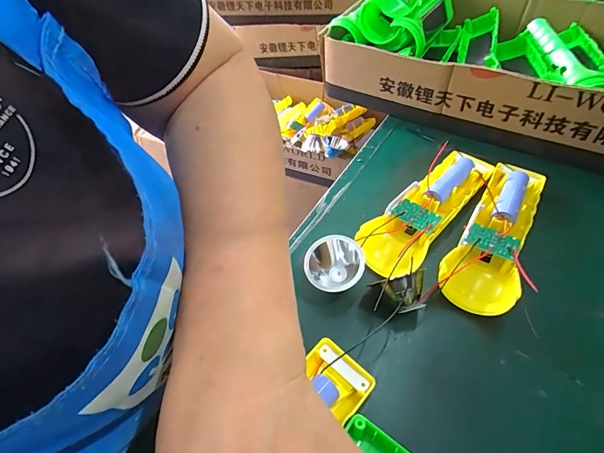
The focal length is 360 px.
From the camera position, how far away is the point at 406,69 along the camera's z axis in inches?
14.91

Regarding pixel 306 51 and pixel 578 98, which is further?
pixel 306 51

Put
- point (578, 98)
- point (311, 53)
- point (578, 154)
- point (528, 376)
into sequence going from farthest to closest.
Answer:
point (311, 53) → point (578, 154) → point (578, 98) → point (528, 376)

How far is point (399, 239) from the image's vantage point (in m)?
0.300

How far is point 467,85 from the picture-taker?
1.188 feet

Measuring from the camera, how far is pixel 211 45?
0.214 metres

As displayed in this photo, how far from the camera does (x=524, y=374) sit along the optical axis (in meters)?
0.236

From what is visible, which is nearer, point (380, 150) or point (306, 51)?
point (380, 150)

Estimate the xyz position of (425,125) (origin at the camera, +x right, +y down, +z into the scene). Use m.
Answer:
(0.142, -0.117, 0.420)

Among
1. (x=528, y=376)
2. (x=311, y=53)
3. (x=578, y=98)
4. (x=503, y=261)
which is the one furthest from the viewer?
(x=311, y=53)

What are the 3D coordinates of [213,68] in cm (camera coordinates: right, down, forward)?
(-5.3, -9.5, 22.0)

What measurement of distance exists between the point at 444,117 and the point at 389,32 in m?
0.122

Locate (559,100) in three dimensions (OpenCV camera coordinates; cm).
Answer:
(23.4, -11.4, 33.0)

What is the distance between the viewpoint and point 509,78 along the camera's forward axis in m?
0.340

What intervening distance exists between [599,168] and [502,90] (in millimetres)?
121

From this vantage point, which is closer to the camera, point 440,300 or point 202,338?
point 202,338

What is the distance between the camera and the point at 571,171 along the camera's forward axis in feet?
1.195

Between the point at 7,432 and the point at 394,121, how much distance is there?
16.79 inches

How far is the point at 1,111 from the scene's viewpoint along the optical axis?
11.4cm

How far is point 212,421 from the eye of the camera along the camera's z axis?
123 millimetres

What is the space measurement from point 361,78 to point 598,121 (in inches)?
9.04

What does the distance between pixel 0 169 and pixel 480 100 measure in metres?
0.389

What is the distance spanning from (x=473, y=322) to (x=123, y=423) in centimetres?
22.5
